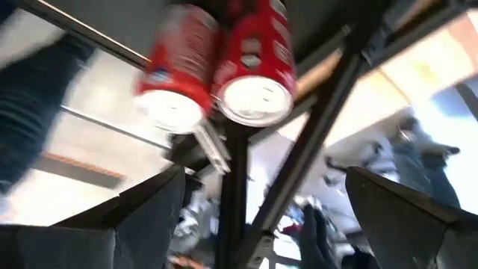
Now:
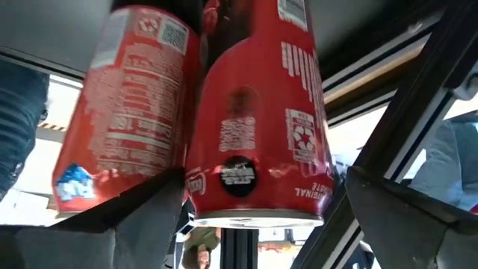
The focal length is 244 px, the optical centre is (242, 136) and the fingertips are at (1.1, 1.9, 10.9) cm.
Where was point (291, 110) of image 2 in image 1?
[276, 41]
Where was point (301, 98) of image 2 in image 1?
[281, 39]
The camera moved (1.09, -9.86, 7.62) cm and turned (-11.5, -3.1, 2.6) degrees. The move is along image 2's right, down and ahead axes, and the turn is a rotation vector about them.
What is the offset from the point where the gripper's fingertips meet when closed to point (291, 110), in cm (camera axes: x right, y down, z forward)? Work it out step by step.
Match in image 1: (276, 41)
Lens distortion: small
With the camera's turn undone = (276, 41) rotated by (11.5, 3.1, -2.6) degrees = (288, -24)
Parallax in y = -24 - 110 = -134 px
Pixels from centre = -24 - 136 = -160 px
Depth = (focal length * move down - pixels from centre * move ahead) / parallax = (244 * (-9.86) - (-160) * 7.62) / (-134) = (-2405.84 - (-1219.2)) / (-134) = -1186.64 / (-134) = 8.9 cm
Right of the camera = (x - centre x) * depth / focal length = (291 - 242) * 8.9 / 244 = 1.8 cm
Down from the camera = (y - centre y) * depth / focal length = (110 - 136) * 8.9 / 244 = -0.9 cm
From the fingertips = (right, down, depth) - fingertips = (1.8, -0.9, 8.9) - (1.1, 1.9, 10.9) = (0.7, -2.8, -2.0) cm
Is that point where the fingertips would close? no
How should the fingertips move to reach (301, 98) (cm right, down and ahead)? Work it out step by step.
Match in image 1: (281, 39)
Lens distortion: small
With the camera's turn undone = (281, 39) rotated by (11.5, 3.1, -2.6) degrees = (294, -27)
Parallax in y = -27 - 98 = -125 px
Pixels from centre = -27 - 136 = -163 px
Depth = (focal length * move down - pixels from centre * move ahead) / parallax = (244 * (-9.86) - (-163) * 7.62) / (-125) = (-2405.84 - (-1242.06)) / (-125) = -1163.78 / (-125) = 9.3 cm
Right of the camera = (x - centre x) * depth / focal length = (301 - 242) * 9.3 / 244 = 2.2 cm
Down from the camera = (y - centre y) * depth / focal length = (98 - 136) * 9.3 / 244 = -1.4 cm
From the fingertips = (right, down, depth) - fingertips = (2.2, -1.4, 9.3) - (1.1, 1.9, 10.9) = (1.1, -3.3, -1.6) cm
Is that point where the fingertips would close? no
